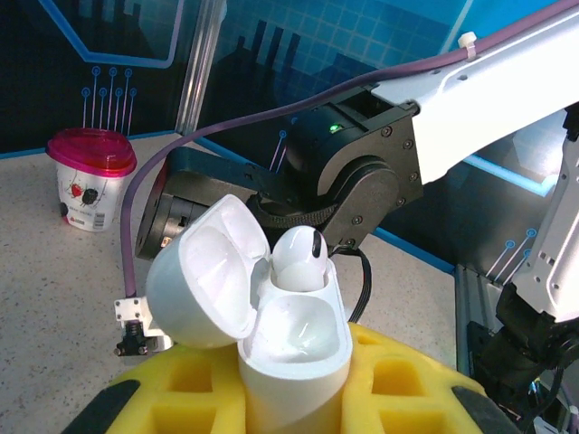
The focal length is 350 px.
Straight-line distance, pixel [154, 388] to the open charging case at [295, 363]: 25 mm.
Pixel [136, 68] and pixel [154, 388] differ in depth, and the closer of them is pixel [154, 388].
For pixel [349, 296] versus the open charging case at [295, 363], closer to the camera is the open charging case at [295, 363].
